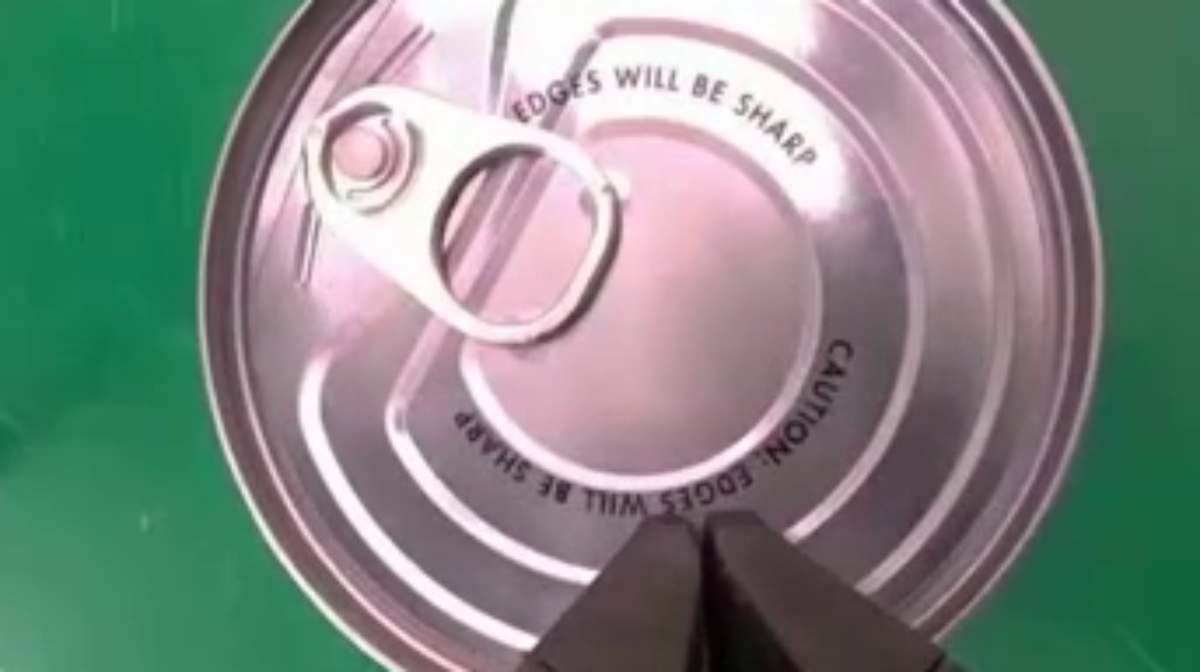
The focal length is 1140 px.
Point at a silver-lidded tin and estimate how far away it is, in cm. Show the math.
Pixel: (652, 246)
Edges: (203, 325), (1084, 188)
Size in the image = sqrt((1084 - 203)**2 + (325 - 188)**2) = 892 px
Physical size ~ 9.7 cm
Distance from the camera = focal length * physical size / size in the image = 1140 * 9.7 / 892 = 12.4 cm
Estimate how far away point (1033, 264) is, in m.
0.113
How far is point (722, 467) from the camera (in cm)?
12.3
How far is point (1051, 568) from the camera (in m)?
0.132
